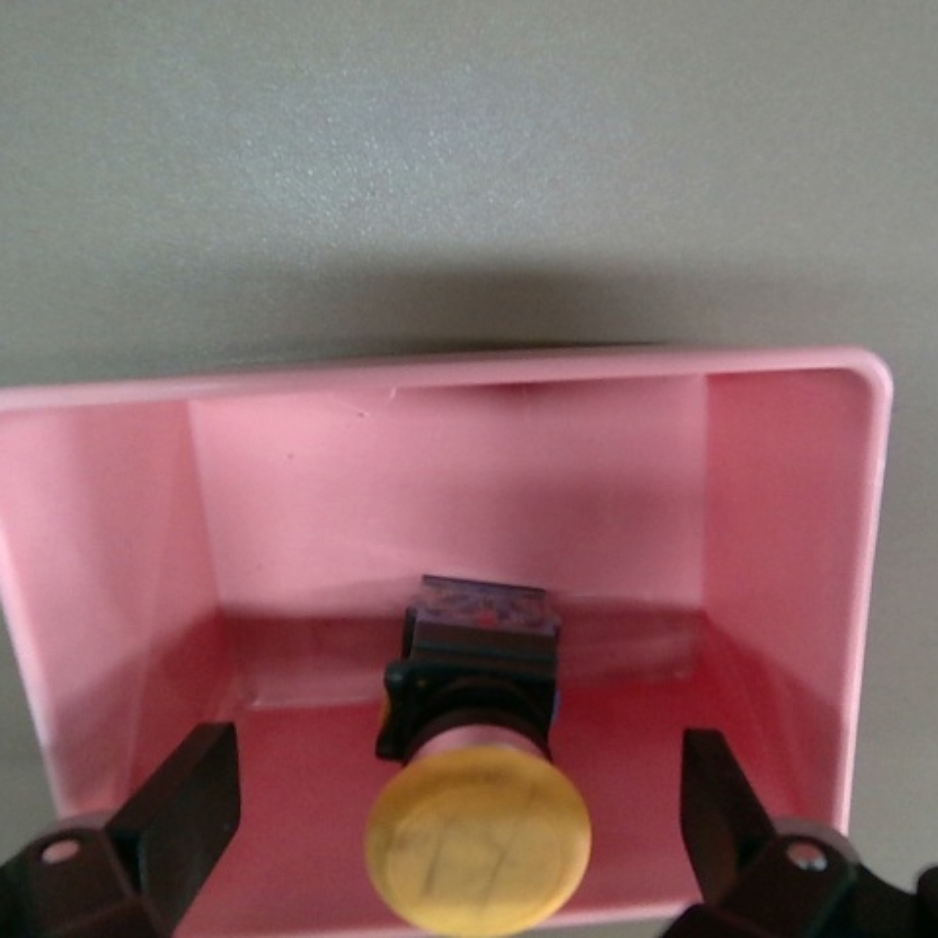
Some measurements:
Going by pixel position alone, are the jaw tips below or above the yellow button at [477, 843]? above
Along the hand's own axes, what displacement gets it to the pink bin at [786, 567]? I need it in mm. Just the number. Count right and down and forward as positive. (+67, -40, -3)
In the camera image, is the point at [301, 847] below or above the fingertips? below
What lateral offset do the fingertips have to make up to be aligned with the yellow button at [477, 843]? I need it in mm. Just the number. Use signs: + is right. +4
